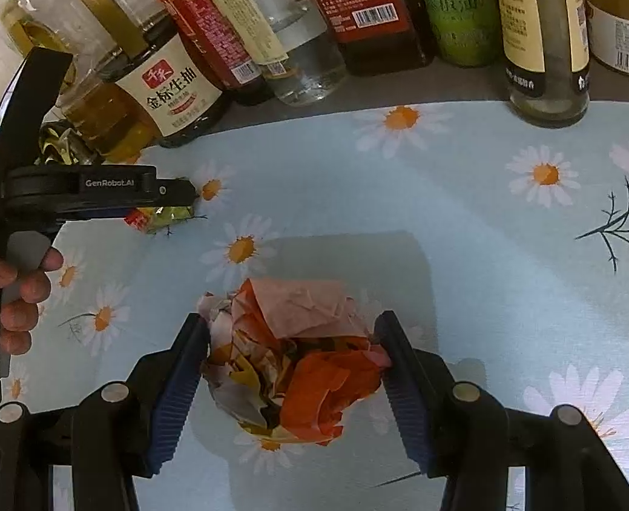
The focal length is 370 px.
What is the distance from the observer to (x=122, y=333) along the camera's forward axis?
0.776 feet

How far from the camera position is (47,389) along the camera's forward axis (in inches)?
9.56

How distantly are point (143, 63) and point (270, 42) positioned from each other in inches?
4.74

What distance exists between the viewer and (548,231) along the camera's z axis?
0.15 metres

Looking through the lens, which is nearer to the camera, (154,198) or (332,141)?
(154,198)

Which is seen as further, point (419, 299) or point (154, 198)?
point (154, 198)

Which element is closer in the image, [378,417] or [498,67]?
[378,417]

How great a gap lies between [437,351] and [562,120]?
14.5 cm

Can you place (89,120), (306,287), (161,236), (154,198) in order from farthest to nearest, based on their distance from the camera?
1. (89,120)
2. (161,236)
3. (154,198)
4. (306,287)

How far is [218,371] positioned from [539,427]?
0.09 meters

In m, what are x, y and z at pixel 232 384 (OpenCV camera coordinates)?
(-0.022, 0.036, 0.099)

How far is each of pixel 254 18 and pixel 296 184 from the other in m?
0.12

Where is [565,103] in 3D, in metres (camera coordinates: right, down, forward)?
(0.139, -0.079, 0.156)

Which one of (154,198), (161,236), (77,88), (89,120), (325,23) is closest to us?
(154,198)

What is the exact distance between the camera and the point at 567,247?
14.2 cm

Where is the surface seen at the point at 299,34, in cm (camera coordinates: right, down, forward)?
(-0.8, -15.7, 23.1)

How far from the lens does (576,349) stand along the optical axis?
0.395ft

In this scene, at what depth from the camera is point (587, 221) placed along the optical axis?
0.14 meters

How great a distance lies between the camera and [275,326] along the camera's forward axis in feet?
0.32

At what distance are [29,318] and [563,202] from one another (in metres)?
0.29

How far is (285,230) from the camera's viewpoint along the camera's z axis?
0.22 m

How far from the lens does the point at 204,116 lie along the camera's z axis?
1.051 ft

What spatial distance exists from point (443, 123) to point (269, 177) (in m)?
0.12
